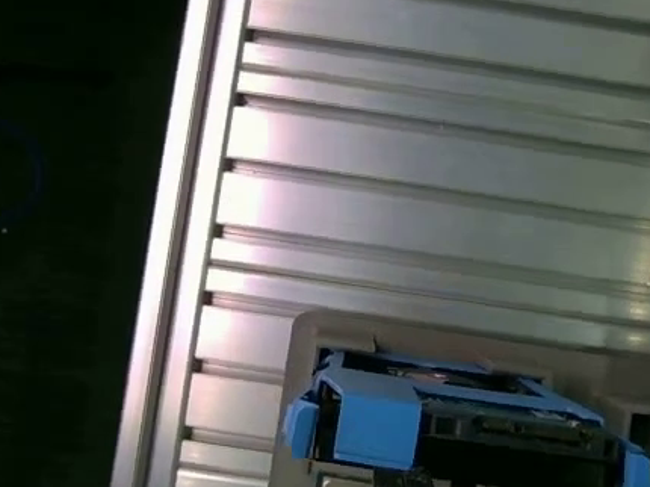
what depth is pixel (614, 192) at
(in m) 0.345 m
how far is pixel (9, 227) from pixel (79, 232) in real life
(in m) 0.137 m
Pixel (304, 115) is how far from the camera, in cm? 35.9 cm
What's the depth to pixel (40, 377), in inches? 45.9 in
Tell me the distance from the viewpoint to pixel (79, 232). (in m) 1.178 m
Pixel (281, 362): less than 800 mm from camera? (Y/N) Y
